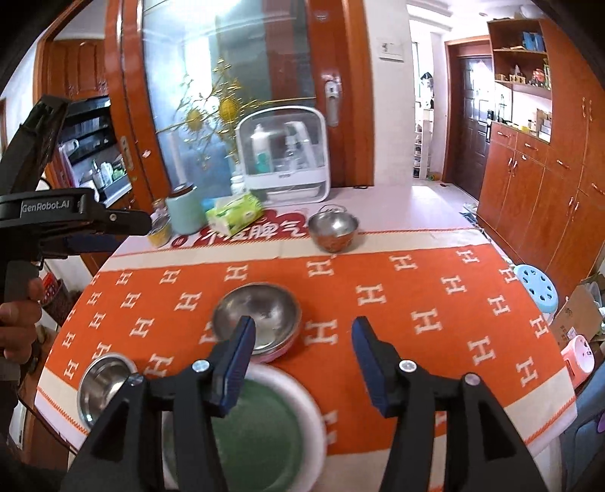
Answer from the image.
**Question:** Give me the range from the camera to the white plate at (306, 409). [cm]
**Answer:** Approximately 23.2 cm

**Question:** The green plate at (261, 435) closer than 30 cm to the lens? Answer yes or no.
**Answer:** Yes

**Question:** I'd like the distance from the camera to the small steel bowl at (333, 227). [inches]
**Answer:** Approximately 20.0 in

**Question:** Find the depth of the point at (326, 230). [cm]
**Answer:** Approximately 50.7 cm

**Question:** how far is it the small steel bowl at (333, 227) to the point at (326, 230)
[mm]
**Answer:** Approximately 17 mm

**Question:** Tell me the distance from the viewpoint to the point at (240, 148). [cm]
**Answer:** Approximately 58.8 cm

